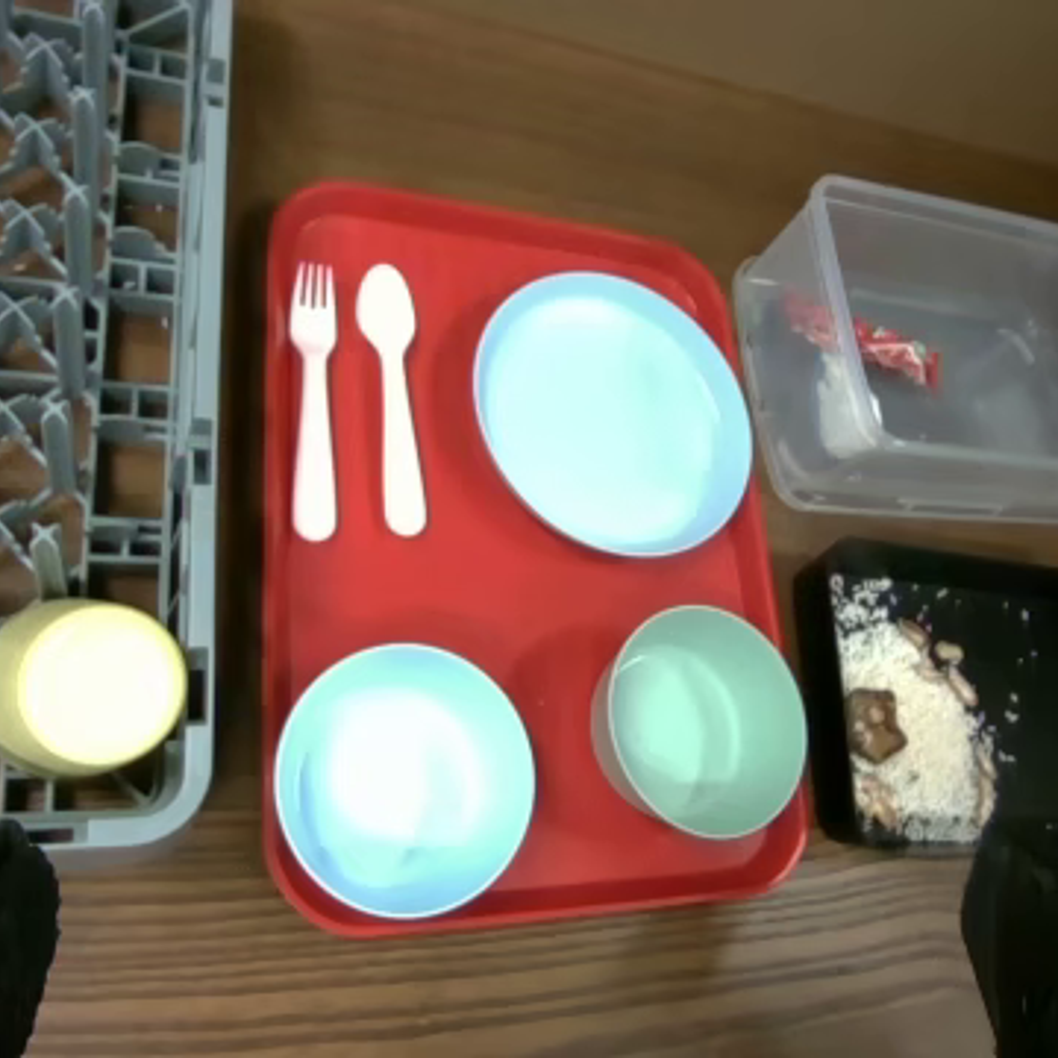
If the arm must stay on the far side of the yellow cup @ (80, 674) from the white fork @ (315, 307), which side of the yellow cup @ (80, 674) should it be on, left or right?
left
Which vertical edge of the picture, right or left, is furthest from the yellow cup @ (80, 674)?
right
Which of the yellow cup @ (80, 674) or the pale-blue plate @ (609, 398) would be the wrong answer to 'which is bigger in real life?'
the yellow cup
